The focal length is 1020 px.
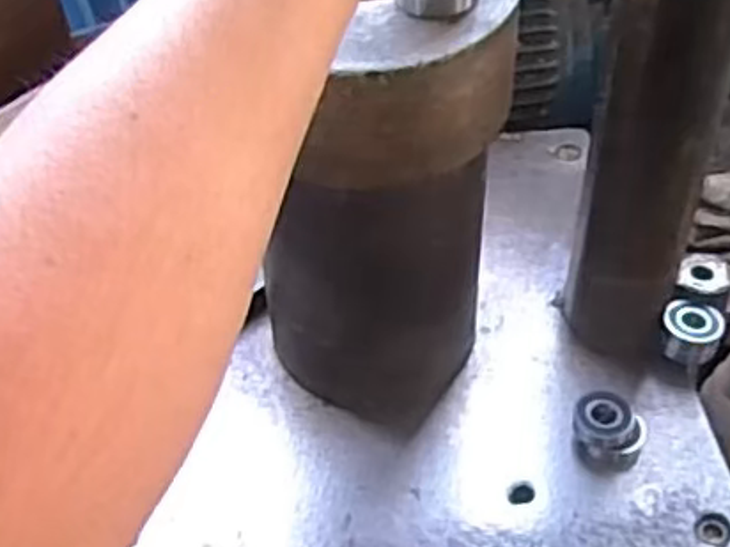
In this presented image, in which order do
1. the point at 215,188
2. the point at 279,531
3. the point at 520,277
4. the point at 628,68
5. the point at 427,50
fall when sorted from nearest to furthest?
the point at 215,188
the point at 427,50
the point at 628,68
the point at 279,531
the point at 520,277

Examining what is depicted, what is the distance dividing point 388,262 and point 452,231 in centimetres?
4.0

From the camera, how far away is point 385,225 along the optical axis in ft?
1.680

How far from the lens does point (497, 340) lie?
2.163 ft

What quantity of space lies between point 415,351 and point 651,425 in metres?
0.150

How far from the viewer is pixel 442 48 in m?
0.452

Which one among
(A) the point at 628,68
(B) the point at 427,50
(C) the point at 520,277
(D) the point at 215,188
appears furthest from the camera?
(C) the point at 520,277

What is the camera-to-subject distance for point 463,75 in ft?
1.507

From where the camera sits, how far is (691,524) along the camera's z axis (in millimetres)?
570

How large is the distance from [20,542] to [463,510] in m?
0.389

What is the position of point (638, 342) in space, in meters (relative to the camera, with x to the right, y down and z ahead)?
(0.165, 0.042, 0.628)

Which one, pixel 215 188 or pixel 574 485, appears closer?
pixel 215 188

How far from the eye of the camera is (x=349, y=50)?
1.477 feet

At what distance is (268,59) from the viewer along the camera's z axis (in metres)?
0.293

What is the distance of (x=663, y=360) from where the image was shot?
639mm

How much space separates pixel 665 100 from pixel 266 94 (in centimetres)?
28.8

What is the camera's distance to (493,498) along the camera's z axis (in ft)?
1.928

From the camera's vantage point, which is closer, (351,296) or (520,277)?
(351,296)

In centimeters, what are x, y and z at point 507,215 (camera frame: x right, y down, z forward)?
(10.3, -4.2, 74.5)

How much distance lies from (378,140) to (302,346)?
0.179 m

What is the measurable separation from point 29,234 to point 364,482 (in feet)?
1.267

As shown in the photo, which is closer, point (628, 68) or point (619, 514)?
point (628, 68)

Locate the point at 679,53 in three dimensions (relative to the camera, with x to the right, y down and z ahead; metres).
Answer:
(0.149, -0.104, 0.494)
